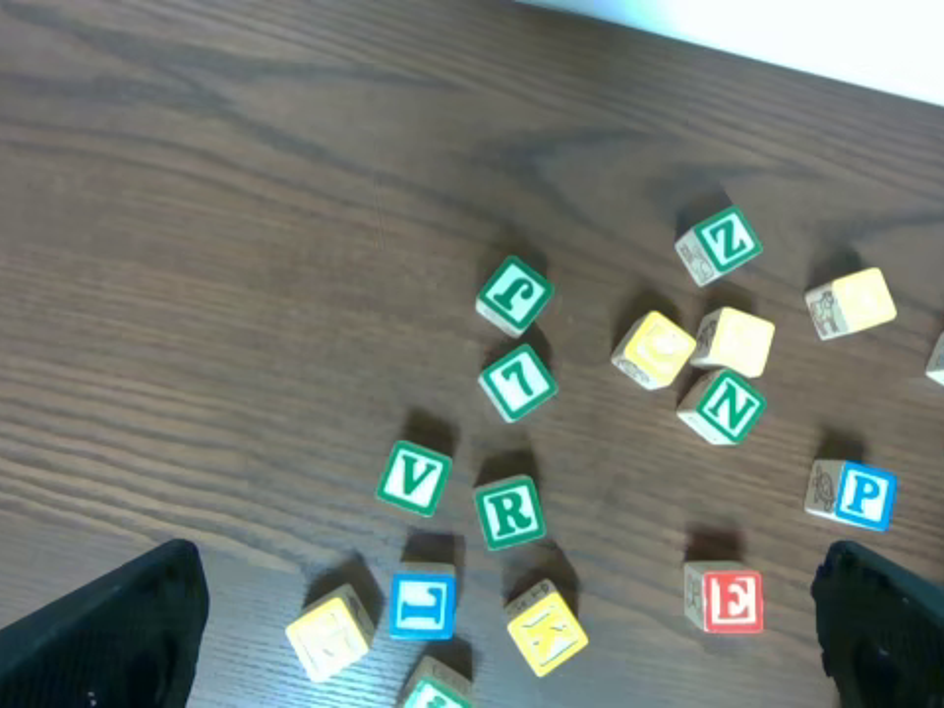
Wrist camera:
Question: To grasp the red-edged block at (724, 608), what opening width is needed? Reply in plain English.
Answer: To grasp the red-edged block at (724, 608), the gripper must open about 3.8 centimetres.

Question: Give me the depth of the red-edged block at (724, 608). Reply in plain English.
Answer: The red-edged block at (724, 608) sits 32.0 centimetres from the camera.

